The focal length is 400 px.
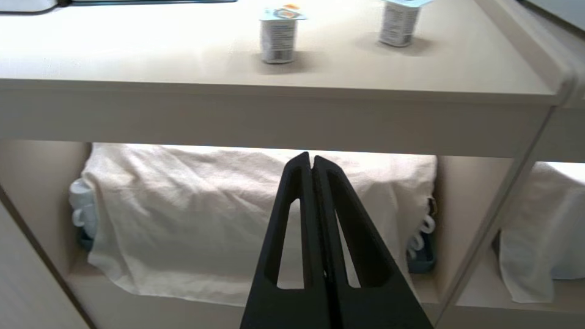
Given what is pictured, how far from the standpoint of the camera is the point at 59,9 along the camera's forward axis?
705mm

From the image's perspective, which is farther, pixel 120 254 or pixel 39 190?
pixel 120 254

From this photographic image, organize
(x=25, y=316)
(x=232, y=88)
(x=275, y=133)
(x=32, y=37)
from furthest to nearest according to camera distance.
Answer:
(x=25, y=316) → (x=32, y=37) → (x=275, y=133) → (x=232, y=88)

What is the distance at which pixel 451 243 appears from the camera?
0.787 metres

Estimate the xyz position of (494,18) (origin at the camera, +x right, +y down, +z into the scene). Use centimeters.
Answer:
(32.6, -23.5, 66.9)

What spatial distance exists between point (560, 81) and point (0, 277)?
1.060 metres

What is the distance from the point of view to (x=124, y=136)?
565mm

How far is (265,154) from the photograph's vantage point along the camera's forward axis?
0.845 metres

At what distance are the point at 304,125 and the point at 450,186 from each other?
41.0 centimetres

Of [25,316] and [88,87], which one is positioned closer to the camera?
[88,87]

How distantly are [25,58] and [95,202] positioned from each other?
357 millimetres

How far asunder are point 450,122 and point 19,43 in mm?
634

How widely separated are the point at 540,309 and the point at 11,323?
1.247 meters

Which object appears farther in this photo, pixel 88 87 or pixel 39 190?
pixel 39 190

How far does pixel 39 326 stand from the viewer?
968 mm

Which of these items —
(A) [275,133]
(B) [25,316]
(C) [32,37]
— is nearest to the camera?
(A) [275,133]

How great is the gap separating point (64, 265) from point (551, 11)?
1.040 metres

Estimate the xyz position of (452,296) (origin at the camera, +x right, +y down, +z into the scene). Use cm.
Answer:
(32.5, 26.9, 81.0)

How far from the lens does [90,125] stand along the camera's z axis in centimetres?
55.5

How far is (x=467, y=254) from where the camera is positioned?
723mm

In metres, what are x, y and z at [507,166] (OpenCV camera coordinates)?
(0.313, 0.003, 0.593)

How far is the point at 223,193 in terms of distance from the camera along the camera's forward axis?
0.824 metres

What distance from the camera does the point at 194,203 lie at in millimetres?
829
